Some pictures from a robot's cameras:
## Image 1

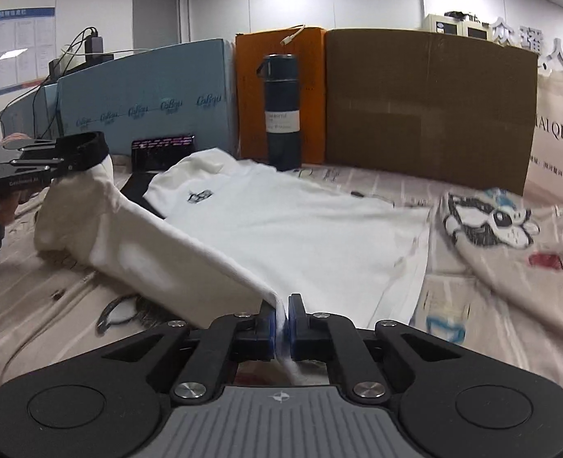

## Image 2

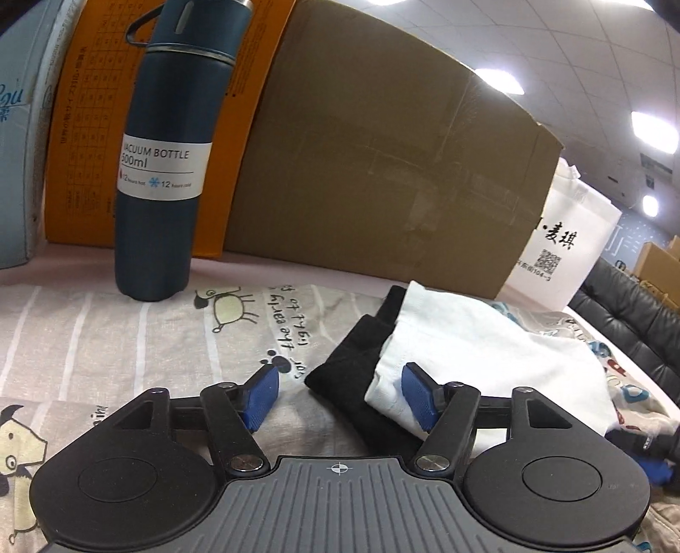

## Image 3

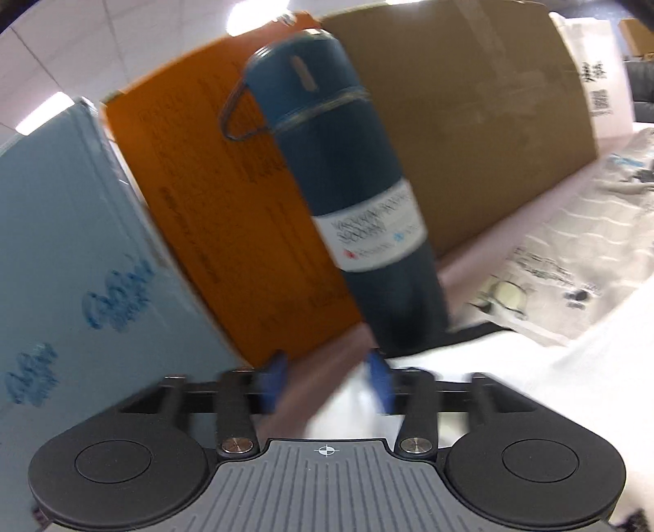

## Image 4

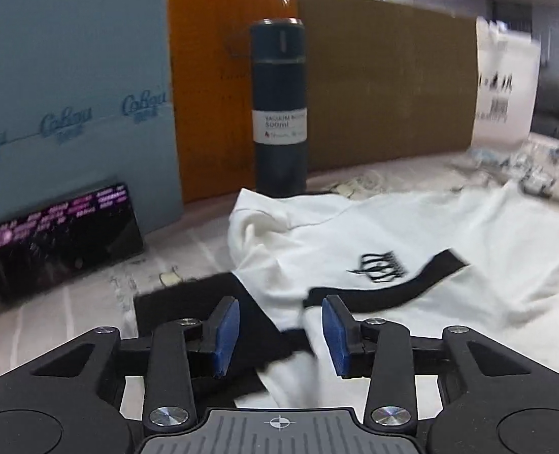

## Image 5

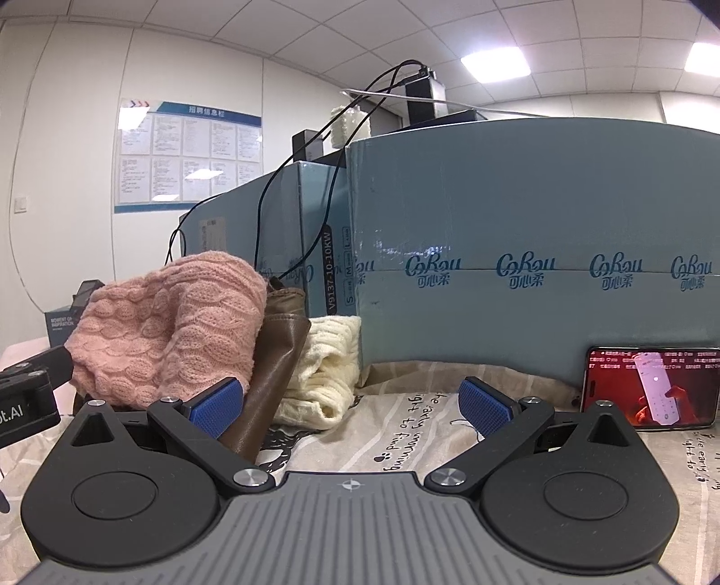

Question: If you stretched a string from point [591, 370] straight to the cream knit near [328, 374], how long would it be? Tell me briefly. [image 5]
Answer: Around 236 mm, point to point.

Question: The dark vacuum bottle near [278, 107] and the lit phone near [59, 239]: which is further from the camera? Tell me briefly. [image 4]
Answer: I think the dark vacuum bottle.

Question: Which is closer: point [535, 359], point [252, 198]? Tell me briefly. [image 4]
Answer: It looks like point [535, 359] is nearer.

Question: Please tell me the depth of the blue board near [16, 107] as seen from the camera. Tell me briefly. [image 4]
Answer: Its depth is about 256 mm.

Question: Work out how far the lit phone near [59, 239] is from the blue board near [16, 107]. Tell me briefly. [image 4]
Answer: Approximately 125 mm.

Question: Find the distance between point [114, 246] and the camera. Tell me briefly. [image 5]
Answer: Point [114, 246] sits about 1674 mm away.

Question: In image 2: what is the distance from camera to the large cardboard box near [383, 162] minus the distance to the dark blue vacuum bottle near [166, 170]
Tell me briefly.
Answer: By about 138 mm.

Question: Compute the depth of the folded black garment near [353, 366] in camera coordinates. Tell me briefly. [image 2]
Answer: It's 155 mm away.

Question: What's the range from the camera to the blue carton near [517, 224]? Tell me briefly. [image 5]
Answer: The blue carton near [517, 224] sits about 257 mm away.

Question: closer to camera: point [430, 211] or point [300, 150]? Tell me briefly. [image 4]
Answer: Point [430, 211], it seems.

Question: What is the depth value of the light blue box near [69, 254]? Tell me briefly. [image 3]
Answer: Around 124 mm.

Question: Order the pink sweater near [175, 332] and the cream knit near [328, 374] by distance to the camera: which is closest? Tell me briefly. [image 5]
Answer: Pretty sure it's the pink sweater.

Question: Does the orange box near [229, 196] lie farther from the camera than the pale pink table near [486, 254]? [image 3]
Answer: no

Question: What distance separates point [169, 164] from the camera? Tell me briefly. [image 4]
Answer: Somewhere near 404 mm.

